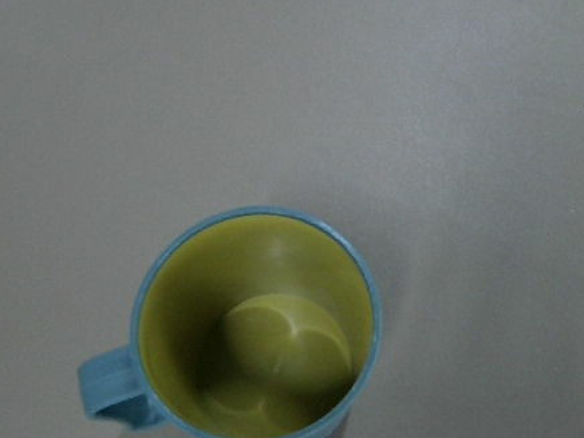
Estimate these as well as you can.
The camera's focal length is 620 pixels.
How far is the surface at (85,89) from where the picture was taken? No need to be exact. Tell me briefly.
Roughly 365 millimeters.

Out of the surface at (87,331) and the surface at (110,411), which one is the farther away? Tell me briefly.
The surface at (87,331), by depth.

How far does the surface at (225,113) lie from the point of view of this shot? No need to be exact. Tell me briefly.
About 355 millimeters from the camera.

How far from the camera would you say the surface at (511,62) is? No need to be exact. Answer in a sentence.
The depth is 360 millimeters.

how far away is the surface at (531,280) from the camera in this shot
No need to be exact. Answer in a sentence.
That's 309 millimeters.

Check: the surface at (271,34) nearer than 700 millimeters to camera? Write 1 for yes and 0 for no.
1

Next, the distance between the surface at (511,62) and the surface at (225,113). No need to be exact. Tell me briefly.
~171 millimeters

